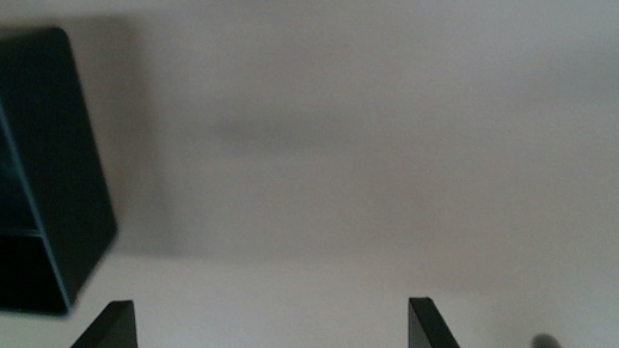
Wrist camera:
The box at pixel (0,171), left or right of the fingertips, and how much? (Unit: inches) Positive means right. -10.7
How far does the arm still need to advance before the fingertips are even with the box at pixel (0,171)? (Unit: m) 0.274
